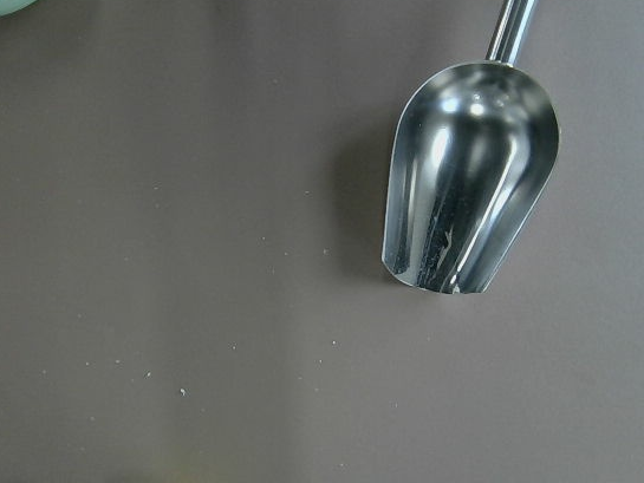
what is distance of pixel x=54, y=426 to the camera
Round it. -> Depth: 40 cm.
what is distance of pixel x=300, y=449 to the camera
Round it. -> Depth: 38 cm.
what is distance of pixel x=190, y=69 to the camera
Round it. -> Depth: 38 cm.
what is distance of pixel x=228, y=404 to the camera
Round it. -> Depth: 39 cm.
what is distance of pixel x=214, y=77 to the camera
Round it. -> Depth: 38 cm.
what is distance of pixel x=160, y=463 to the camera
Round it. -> Depth: 39 cm.
